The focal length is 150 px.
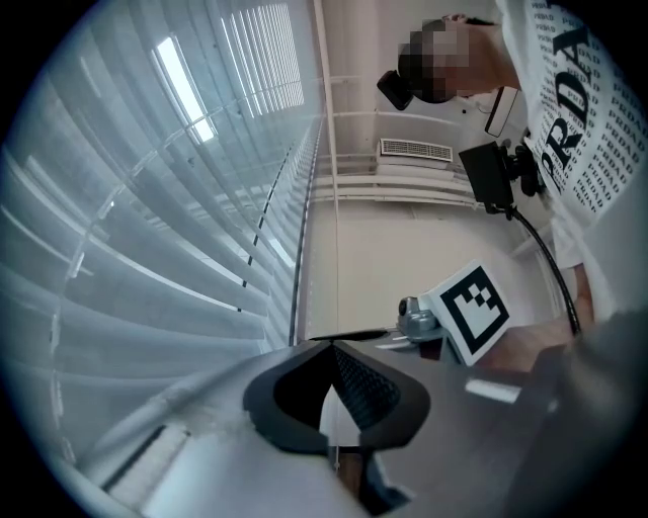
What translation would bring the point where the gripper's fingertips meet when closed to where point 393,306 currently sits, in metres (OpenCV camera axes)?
(0.613, 0.395, 1.216)

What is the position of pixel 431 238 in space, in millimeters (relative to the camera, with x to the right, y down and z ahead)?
(1230, -233, 1579)

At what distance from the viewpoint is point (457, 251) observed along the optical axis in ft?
4.866

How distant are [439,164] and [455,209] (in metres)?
0.894

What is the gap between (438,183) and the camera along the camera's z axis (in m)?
1.310

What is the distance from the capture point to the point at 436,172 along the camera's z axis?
1268 millimetres

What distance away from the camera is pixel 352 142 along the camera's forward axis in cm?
139.2

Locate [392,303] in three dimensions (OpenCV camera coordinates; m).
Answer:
(0.615, 0.422, 1.338)

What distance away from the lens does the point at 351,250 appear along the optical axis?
1610 mm

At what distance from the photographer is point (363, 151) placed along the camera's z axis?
147.1cm

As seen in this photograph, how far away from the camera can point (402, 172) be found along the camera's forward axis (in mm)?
1332

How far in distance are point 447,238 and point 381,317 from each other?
1264mm

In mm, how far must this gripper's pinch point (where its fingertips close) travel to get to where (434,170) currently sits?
1856

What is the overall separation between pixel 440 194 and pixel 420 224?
41.9 cm

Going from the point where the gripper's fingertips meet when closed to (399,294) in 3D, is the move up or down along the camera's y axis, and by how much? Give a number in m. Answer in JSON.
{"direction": "down", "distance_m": 0.300}

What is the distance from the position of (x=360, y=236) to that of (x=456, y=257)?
1154 millimetres

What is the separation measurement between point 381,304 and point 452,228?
4.553 feet

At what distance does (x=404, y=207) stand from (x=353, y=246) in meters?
0.892

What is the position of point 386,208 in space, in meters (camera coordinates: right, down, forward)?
(0.749, -0.621, 1.804)

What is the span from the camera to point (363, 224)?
173.9cm

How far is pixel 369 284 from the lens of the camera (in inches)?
56.53
